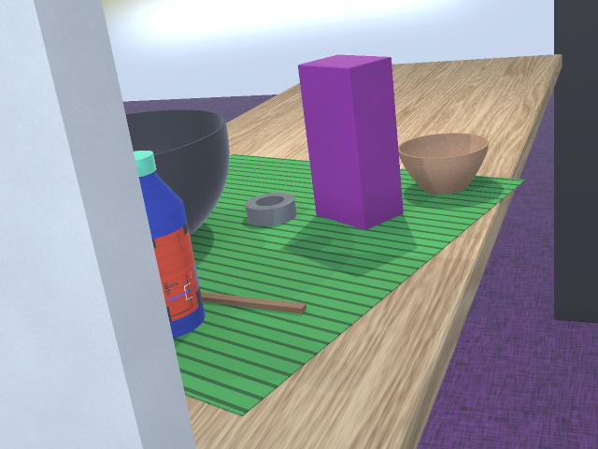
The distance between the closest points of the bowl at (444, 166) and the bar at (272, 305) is 10.2 inches.
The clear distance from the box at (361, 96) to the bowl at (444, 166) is 1.5 inches.
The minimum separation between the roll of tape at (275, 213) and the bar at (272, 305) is 6.4 inches.
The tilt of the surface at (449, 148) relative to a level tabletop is 67°.
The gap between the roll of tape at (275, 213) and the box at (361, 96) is 0.9 inches.
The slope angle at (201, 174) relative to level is 83°.
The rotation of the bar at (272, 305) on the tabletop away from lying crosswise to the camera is 26°.
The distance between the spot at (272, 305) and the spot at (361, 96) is 9.0 inches.
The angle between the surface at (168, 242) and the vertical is 0°.
